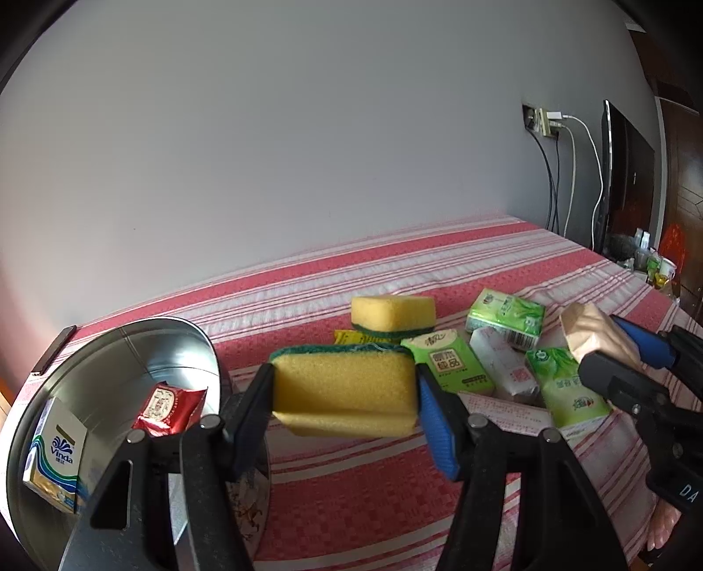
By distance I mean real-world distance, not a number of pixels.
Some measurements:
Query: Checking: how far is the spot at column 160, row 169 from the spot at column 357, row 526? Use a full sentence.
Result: The estimated distance from the spot at column 357, row 526 to the spot at column 160, row 169 is 493 mm.
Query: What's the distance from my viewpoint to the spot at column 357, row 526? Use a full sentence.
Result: In this image, the depth of the spot at column 357, row 526 is roughly 107 mm.
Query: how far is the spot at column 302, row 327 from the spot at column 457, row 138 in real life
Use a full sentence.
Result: The direct distance between the spot at column 457, row 138 and the spot at column 302, row 327 works out to 459 mm.
